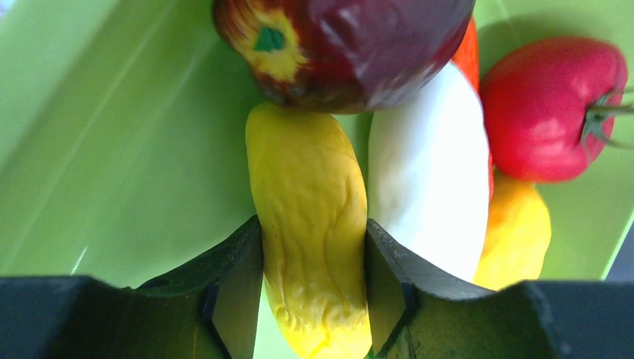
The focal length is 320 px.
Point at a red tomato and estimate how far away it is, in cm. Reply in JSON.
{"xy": [546, 84], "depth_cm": 15.8}
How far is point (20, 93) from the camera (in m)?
0.10
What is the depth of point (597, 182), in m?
0.21
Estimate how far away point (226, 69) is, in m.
0.13
